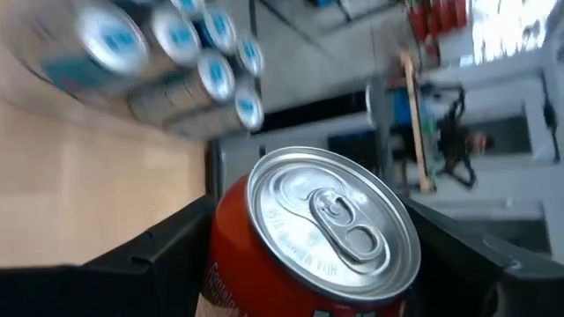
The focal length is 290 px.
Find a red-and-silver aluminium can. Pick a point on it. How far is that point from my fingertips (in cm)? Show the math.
Where the fingertips would meet: pixel (308, 204), depth ≈ 10.9 cm
Red-and-silver aluminium can: pixel (315, 247), depth ≈ 7.2 cm
Ahead = object depth - fingertip depth = 7.2 - 10.9 = -3.7 cm
Right of the fingertips ≈ -0.2 cm
Down from the fingertips ≈ 0.5 cm
Distance = √(ahead² + right² + down²) = √((-3.7)² + (-0.2)² + 0.5²) = 3.7 cm
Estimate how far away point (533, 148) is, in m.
2.84
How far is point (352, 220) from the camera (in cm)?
8.2
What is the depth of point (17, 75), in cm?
27.6
